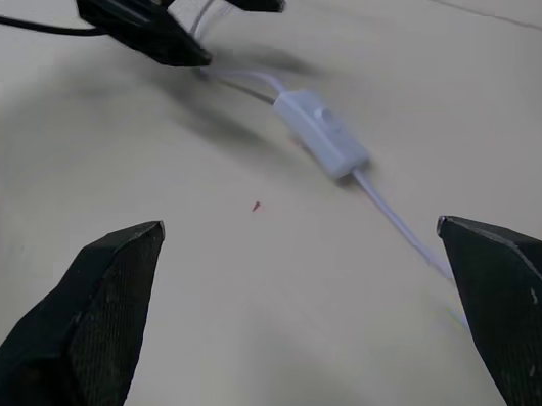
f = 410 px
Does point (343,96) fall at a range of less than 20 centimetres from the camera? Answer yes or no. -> no
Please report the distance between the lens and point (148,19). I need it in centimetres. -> It's about 19 centimetres away.
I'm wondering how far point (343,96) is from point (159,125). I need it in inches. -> It's about 5 inches.
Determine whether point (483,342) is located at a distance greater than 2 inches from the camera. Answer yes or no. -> yes
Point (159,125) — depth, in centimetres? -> The camera is 29 centimetres from point (159,125).
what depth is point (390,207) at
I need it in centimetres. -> Maybe 21 centimetres.
